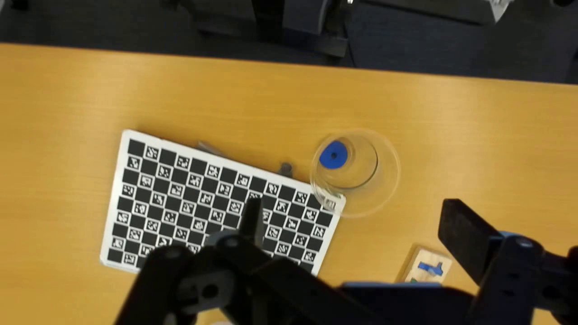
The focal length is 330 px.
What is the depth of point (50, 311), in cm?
48.9
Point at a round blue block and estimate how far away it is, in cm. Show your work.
Pixel: (334, 155)
Opposite edges: (324, 166), (345, 145)
Span in the image = sqrt((345 - 324)^2 + (166 - 145)^2) = 30 px
Physical span: about 3.9 cm
Depth = focal length * physical span / span in the image = 330 * 3.9 / 30 = 42.9 cm
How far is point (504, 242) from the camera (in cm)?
11.6
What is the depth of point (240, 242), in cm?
11.5
